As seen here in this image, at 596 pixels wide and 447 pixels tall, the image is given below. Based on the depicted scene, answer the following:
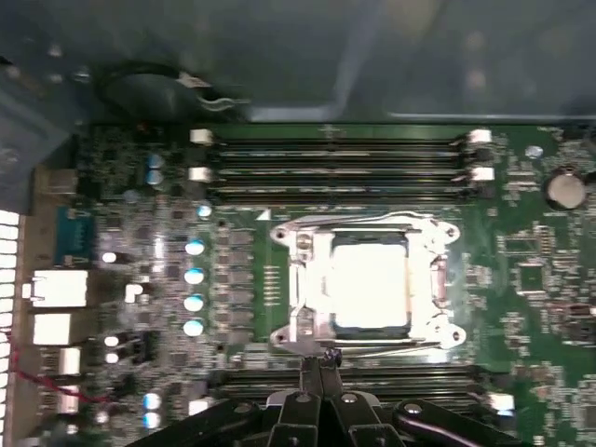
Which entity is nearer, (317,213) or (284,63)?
(284,63)

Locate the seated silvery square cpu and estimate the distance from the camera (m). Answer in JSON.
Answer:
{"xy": [372, 288], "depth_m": 0.195}

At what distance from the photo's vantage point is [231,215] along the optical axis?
206 mm

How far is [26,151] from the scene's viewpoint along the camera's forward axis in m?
0.142

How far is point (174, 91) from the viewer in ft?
0.579

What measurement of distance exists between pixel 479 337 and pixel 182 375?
0.162 metres

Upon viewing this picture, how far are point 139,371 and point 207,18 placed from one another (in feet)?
0.564

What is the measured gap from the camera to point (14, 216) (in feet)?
0.533

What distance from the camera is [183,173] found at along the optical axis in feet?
0.679

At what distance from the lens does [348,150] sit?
210 millimetres

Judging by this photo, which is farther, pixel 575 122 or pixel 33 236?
pixel 575 122

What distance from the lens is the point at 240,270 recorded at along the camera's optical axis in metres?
0.197

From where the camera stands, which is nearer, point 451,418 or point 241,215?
point 451,418

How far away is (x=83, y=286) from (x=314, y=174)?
5.08 inches

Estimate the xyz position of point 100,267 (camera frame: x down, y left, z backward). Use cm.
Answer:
(2.1, 10.7, -19.9)

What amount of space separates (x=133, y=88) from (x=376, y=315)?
0.533ft

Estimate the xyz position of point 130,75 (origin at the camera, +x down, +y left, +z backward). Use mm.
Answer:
(-66, 71, -157)

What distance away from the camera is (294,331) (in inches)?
7.72
